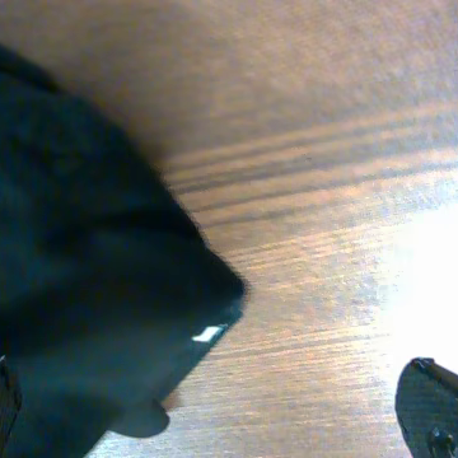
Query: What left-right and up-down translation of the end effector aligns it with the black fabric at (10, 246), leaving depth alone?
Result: 0.072 m to the left / 0.003 m up
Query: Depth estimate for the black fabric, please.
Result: 0.150 m
